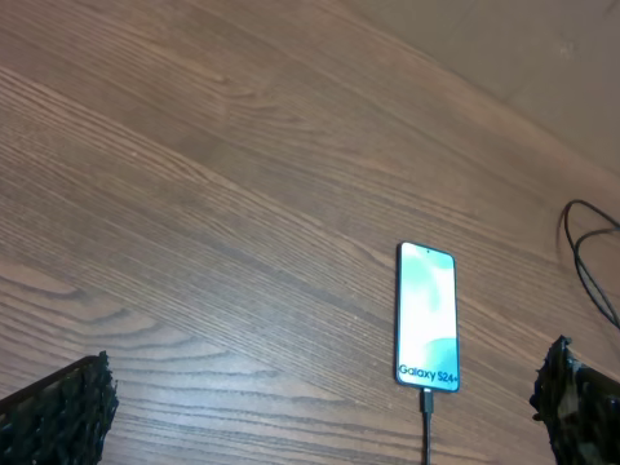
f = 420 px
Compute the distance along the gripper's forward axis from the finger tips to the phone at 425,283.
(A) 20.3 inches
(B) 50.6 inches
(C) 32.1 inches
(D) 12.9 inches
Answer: (D) 12.9 inches
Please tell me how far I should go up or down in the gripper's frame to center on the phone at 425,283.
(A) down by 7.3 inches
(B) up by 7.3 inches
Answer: (A) down by 7.3 inches
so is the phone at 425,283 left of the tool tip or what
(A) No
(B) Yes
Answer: (A) No
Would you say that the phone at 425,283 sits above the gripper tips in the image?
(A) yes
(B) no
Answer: (A) yes
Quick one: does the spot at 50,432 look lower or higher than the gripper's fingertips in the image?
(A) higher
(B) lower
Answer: (B) lower
